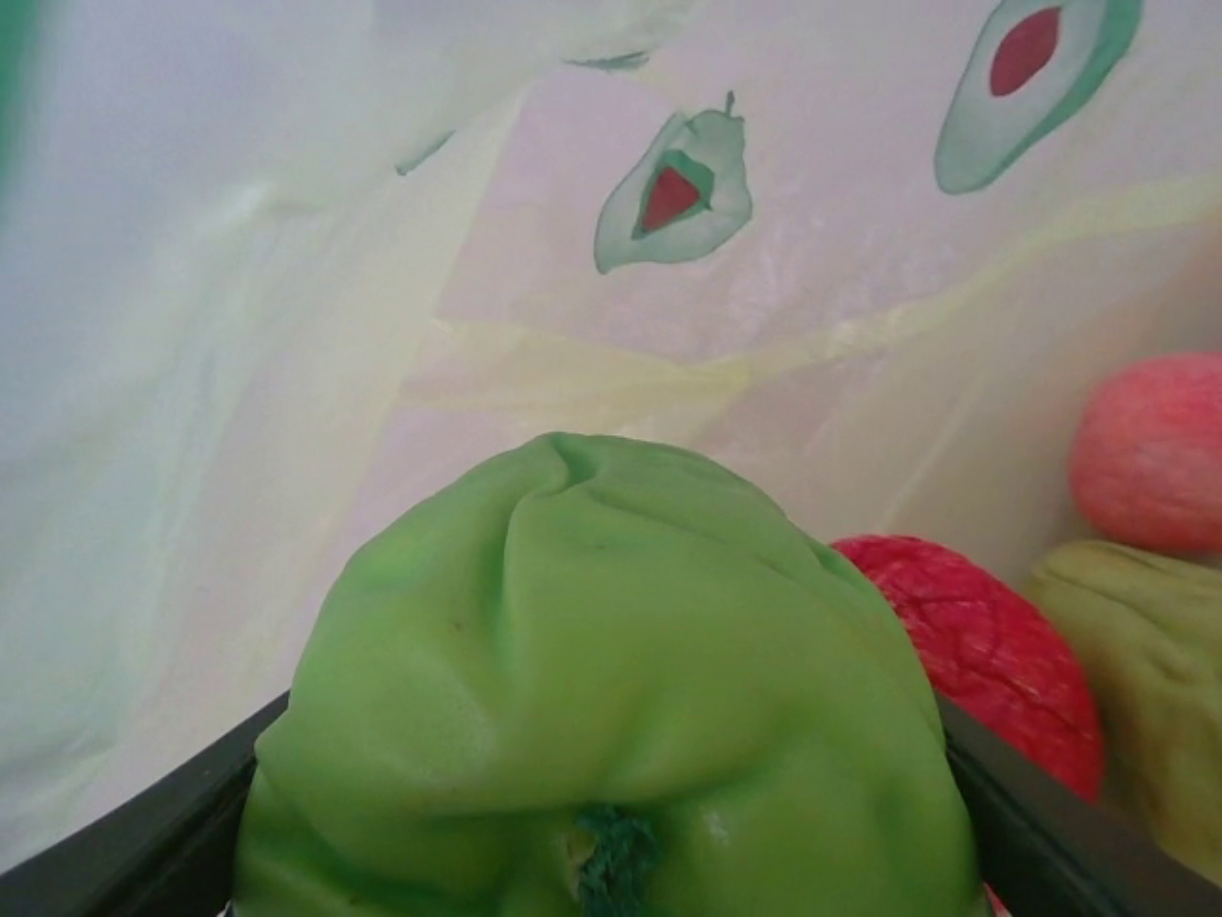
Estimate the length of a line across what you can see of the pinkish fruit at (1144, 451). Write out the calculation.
True span: about 3.9 cm
Edge pixels: (1144, 362), (1144, 549)
Span in pixels = 549 - 362 = 187 px
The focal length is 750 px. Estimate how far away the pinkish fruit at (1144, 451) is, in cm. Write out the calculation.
Depth = focal length * true span / span in pixels = 750 * 3.9 / 187 = 15.6 cm
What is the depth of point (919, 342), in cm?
20.6
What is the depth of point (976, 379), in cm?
20.6
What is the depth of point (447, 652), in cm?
6.8
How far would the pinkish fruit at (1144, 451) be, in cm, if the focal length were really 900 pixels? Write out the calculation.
Depth = focal length * true span / span in pixels = 900 * 3.9 / 187 = 18.8 cm
